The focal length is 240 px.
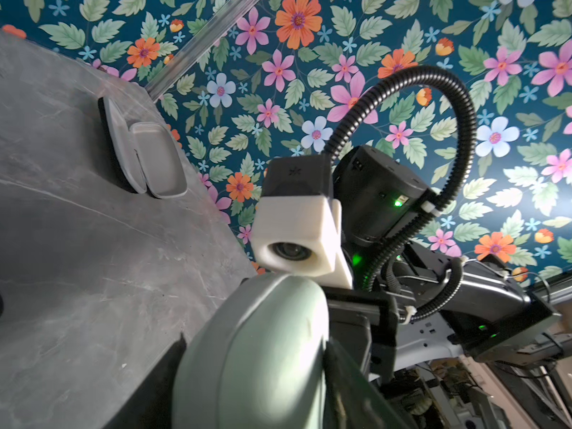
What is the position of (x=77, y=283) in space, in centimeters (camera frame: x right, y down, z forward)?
(-24.8, 7.6, 25.7)

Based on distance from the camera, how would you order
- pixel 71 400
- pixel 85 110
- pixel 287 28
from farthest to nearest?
pixel 287 28 > pixel 85 110 > pixel 71 400

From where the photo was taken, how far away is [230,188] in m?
0.755

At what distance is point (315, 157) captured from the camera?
4.13 inches

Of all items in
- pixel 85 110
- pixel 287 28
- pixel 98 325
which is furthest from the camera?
pixel 287 28

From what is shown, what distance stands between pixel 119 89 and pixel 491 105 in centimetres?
90.2

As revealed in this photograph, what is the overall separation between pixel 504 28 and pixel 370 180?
72.7 cm

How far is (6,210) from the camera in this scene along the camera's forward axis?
22.5 cm

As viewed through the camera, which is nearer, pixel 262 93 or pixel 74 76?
pixel 74 76

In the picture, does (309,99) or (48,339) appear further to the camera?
(309,99)

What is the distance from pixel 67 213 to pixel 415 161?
761mm

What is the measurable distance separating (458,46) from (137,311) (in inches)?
33.81

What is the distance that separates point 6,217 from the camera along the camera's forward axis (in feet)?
0.729

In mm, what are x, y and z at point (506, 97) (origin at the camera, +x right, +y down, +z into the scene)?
(525, -263, 643)

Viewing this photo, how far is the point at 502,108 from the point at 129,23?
876mm

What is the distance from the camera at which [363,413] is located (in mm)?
63

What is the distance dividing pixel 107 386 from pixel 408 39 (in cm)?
85.9

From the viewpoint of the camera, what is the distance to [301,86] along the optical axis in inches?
26.59

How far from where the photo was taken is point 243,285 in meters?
0.088

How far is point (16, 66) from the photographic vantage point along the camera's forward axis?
31.2 cm

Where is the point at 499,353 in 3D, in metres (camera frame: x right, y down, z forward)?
(0.274, 0.169, 0.343)

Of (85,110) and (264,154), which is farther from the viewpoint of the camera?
(264,154)

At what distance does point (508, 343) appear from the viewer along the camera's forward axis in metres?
0.331
